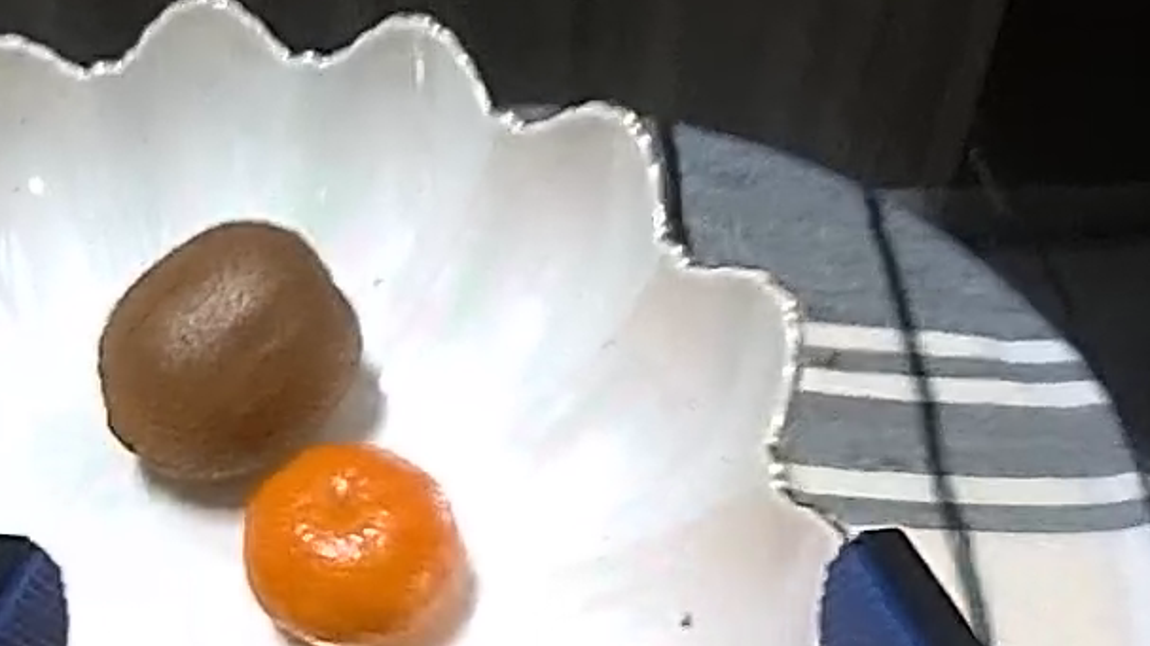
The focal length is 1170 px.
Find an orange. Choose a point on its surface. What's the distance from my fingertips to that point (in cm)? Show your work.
Where the fingertips would meet: at (451, 553), depth ≈ 12.9 cm
Orange: at (355, 554), depth ≈ 23.2 cm
Ahead = object depth - fingertip depth = 23.2 - 12.9 = 10.3 cm
Right of the fingertips ≈ -1.9 cm
Down from the fingertips ≈ 2.9 cm
Total distance = √(ahead² + right² + down²) = √(10.3² + (-1.9)² + 2.9²) = 10.9 cm
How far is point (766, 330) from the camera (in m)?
0.235
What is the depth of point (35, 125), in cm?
31.5
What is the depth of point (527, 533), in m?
0.270
